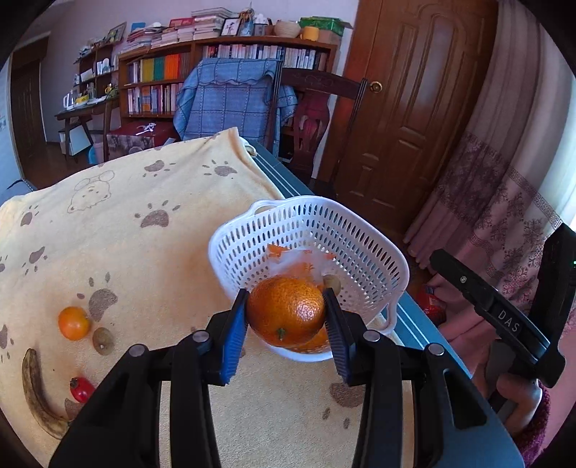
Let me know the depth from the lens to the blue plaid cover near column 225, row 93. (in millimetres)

899

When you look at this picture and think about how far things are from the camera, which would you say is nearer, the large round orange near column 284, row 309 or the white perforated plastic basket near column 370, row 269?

large round orange

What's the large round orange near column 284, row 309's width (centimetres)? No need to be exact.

4

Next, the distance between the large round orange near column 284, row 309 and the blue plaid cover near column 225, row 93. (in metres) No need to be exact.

1.13

